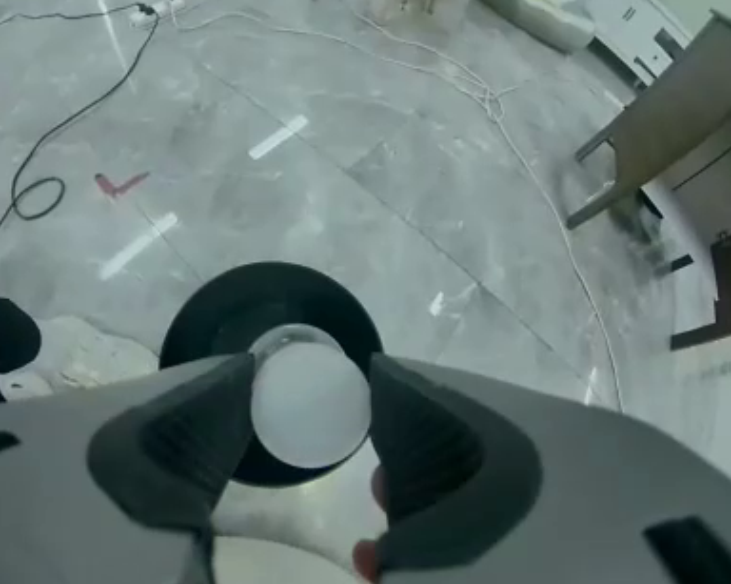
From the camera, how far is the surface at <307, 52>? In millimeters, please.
693 millimeters.
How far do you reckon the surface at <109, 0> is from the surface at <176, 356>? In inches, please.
My estimate is 60.4 inches.
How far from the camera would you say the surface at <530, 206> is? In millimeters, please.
Roughly 787 millimeters.
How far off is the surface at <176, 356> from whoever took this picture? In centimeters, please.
That's 26.1 centimeters.
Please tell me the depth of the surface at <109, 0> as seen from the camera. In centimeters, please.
The depth is 48.4 centimeters.
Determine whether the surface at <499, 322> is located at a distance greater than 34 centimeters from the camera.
Yes
